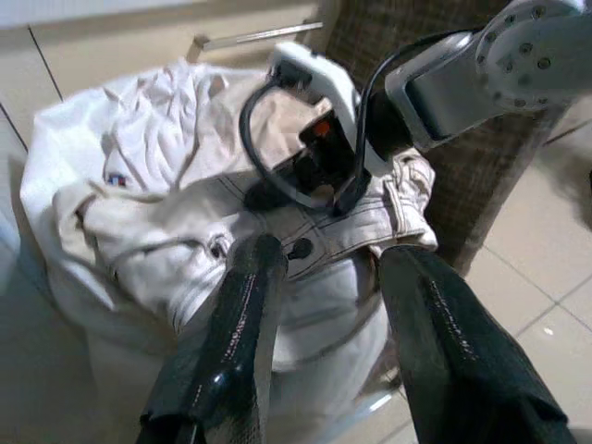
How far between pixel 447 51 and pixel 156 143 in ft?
1.023

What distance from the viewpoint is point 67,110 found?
0.369 m

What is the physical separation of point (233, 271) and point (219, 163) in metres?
0.340

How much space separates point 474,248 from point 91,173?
451 mm

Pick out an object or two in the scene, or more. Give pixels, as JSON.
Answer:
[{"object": "cream waistband", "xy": [278, 231]}]

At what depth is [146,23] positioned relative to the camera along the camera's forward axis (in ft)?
1.476

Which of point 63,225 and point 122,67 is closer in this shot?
point 63,225

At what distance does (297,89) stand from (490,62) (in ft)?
0.362

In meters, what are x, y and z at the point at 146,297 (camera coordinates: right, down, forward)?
(-0.102, 0.050, 0.252)

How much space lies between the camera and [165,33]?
471mm

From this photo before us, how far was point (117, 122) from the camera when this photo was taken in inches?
15.47

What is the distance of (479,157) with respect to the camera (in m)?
0.438

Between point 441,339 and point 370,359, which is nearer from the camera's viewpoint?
point 441,339

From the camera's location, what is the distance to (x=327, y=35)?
590mm

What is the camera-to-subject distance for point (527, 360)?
0.201 ft

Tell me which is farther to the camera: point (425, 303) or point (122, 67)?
point (122, 67)

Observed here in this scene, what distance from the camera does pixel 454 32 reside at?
0.767 ft

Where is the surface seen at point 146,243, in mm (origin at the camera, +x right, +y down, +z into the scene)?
(-114, 15, 281)
